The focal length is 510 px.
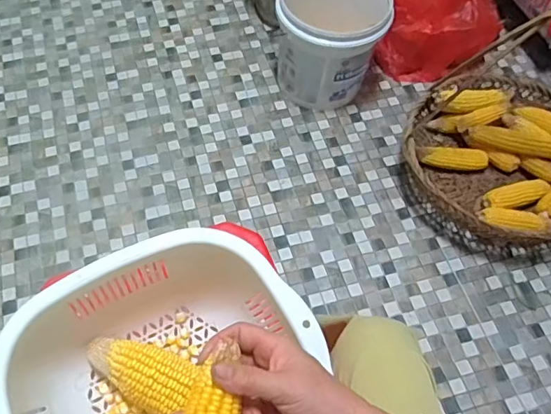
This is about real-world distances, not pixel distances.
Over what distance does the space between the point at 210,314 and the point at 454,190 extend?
2.764 ft

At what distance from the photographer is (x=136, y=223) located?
3.722 feet

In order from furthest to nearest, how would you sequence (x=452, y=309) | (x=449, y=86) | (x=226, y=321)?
(x=449, y=86)
(x=452, y=309)
(x=226, y=321)

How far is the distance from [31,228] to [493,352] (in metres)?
1.015

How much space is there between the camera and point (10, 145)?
120.2 cm

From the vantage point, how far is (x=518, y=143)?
1.209 m

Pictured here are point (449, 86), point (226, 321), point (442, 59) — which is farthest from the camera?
point (442, 59)

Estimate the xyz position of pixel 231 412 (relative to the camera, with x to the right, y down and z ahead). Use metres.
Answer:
(-0.034, 0.158, 0.390)

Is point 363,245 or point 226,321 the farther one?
point 363,245

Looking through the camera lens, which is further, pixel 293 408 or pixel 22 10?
pixel 22 10

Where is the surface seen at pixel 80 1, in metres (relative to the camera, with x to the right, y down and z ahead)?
(-0.558, -0.587, 1.444)

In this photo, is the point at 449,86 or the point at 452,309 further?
the point at 449,86

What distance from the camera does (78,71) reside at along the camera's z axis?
133.0 centimetres

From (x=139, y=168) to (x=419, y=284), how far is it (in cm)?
69.0

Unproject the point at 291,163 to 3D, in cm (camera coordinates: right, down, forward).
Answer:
(3.7, -10.4, 125.2)

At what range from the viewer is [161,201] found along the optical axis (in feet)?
3.849

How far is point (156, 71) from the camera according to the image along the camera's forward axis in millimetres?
1352

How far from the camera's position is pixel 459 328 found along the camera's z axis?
43.06 inches

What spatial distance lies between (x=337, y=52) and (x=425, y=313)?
60.1 cm

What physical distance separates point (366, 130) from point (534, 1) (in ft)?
1.731

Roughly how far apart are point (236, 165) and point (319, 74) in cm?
29.4

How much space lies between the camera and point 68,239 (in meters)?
1.109

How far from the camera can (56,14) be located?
1.409 meters
